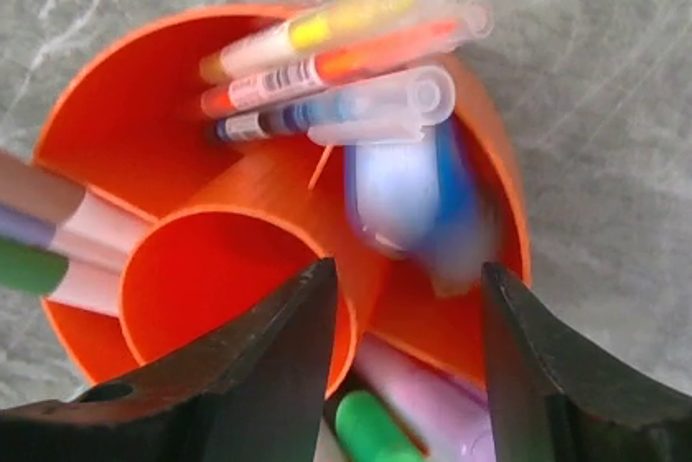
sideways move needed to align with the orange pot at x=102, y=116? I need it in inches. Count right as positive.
-3.5
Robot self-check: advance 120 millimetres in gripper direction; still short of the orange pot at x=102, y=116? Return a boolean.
False
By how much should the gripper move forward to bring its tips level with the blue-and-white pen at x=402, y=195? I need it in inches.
0.7
